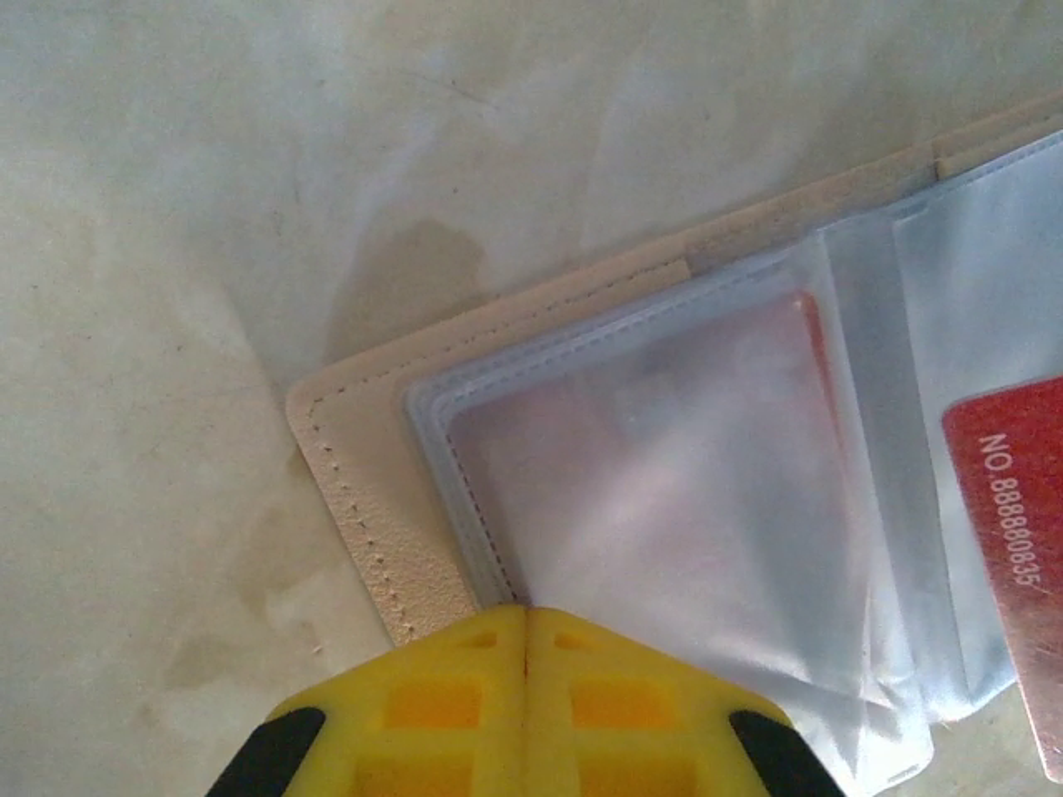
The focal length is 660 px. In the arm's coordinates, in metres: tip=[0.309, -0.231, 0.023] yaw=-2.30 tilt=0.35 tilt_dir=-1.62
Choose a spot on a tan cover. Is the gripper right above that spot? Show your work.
Tan cover: at (374, 513)
Going straight down, the gripper lands at: (508, 606)
Offset right in the picture ~ -0.019 m
Offset up in the picture ~ 0.019 m
Picture right, in the arm's axes = (cos(yaw), sin(yaw)) = (cos(-2.30), sin(-2.30)) = (-0.666, -0.746)
Picture up, in the arm's axes = (-sin(yaw), cos(yaw)) = (0.746, -0.666)
Move = offset right * picture right + offset up * picture up = -0.019 * (-0.666, -0.746) + 0.019 * (0.746, -0.666) = (0.027, 0.002) m
New position = tip + move = (0.309, -0.231) + (0.027, 0.002) = (0.336, -0.229) m
Distance to move = sqrt(0.027**2 + 0.002**2) = 0.027 m
Lined up (within 0.02 m)? 0.027 >= 0.02, so no
